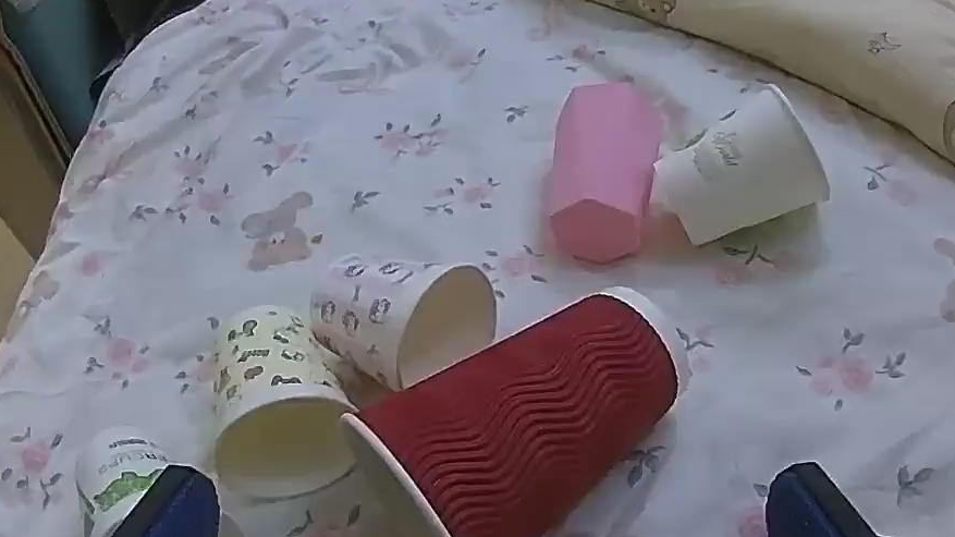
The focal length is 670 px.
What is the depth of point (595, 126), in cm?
37.6
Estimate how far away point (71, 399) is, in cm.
34.9
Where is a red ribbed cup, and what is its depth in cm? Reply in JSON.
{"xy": [478, 458], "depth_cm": 22.3}
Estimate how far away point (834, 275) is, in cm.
32.4
